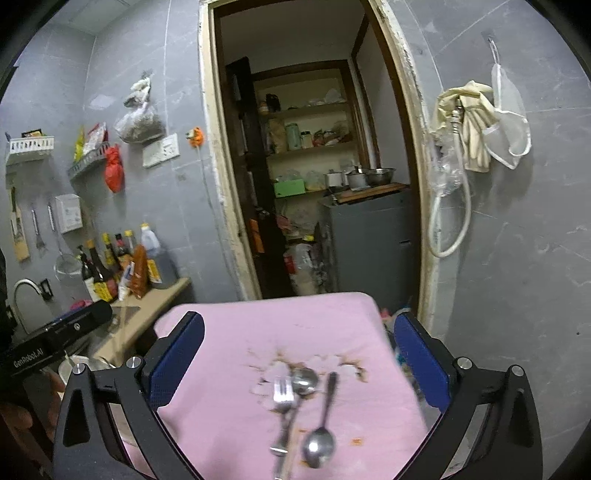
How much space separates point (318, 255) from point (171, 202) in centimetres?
128.0

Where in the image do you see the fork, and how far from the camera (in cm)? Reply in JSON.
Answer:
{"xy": [283, 397], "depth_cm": 29.0}

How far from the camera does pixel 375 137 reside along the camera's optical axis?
1.59 meters

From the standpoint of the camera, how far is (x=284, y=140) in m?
1.85

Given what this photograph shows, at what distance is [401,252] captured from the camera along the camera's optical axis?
3.799 feet

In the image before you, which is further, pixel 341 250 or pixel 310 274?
pixel 310 274

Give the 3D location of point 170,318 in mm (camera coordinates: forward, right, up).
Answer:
(489, -317, -173)

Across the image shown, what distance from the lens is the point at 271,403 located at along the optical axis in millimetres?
283

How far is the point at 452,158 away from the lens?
0.50m

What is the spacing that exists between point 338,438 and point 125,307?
784mm

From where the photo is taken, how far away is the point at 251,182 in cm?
152.7

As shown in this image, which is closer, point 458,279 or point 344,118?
point 458,279

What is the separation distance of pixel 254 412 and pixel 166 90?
1012 mm

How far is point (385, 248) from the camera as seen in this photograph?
1148 mm

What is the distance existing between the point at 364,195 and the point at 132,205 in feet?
3.58

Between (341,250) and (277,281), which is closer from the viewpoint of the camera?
(341,250)

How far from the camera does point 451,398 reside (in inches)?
1.95

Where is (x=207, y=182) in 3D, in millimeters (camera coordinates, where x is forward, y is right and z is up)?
(722, -309, 231)
